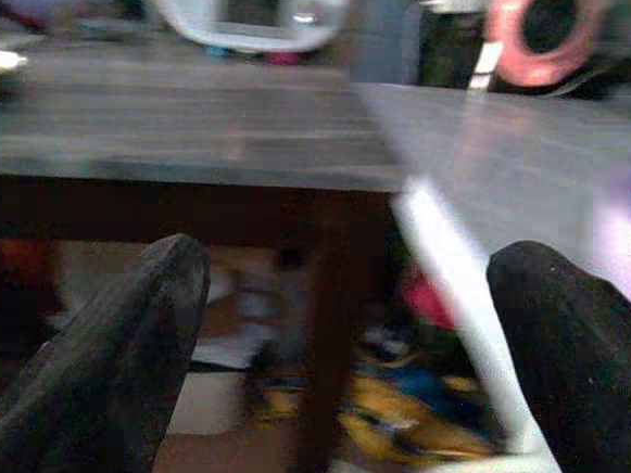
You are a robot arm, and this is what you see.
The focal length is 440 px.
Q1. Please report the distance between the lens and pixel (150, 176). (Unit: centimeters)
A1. Roughly 31.8 cm from the viewpoint.

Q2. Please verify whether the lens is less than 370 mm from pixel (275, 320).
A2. No

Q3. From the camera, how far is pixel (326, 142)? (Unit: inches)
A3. I'd estimate 15.4 in.

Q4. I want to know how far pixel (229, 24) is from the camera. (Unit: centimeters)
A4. Roughly 65.0 cm from the viewpoint.

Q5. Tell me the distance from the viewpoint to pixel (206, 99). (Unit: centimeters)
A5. 46.7 cm, roughly.

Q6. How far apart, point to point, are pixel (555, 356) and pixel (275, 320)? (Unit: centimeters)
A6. 81.9 cm

